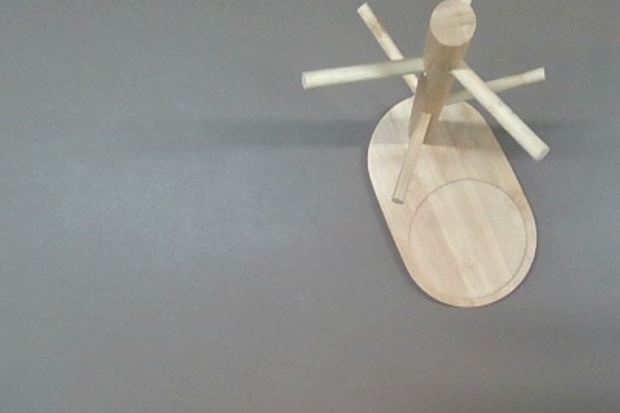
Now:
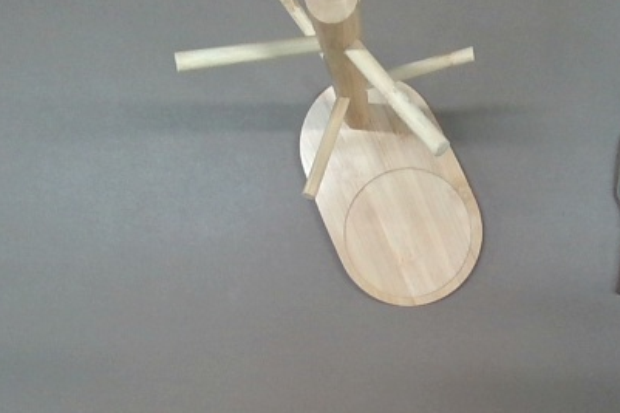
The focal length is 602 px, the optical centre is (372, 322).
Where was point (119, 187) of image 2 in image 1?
[198, 199]
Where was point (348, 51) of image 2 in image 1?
[455, 71]
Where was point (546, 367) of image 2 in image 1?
[596, 364]
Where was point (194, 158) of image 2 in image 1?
[268, 171]
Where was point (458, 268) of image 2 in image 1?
[514, 271]
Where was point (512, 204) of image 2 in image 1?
[563, 212]
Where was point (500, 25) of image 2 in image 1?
[551, 48]
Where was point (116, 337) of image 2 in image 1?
[193, 339]
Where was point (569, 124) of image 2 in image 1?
[616, 138]
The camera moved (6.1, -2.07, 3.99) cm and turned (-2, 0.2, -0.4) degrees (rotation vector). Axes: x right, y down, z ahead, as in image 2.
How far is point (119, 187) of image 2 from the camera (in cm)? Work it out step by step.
Match in image 1: (198, 199)
Lens distortion: small
Corrected for the turn = (198, 199) rotated by (2, -0.2, 0.4) degrees = (195, 176)
Disparity in x = 195 - 119 = 76 px
Pixels from centre = 195 - 372 = -177 px
Depth = (focal length * move right - pixels from centre * move ahead) / disparity = (602 * 6.1 - (-177) * 3.99) / 76 = (3672.2 - (-706.23)) / 76 = 4378.43 / 76 = 57.6 cm
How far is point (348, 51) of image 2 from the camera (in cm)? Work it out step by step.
Match in image 1: (455, 71)
Lens distortion: small
Corrected for the turn = (455, 71) rotated by (2, -0.2, 0.4) degrees = (456, 47)
Disparity in x = 456 - 348 = 108 px
Pixels from centre = 456 - 372 = 84 px
Depth = (focal length * move right - pixels from centre * move ahead) / disparity = (602 * 6.1 - 84 * 3.99) / 108 = (3672.2 - 335.16) / 108 = 3337.04 / 108 = 30.9 cm
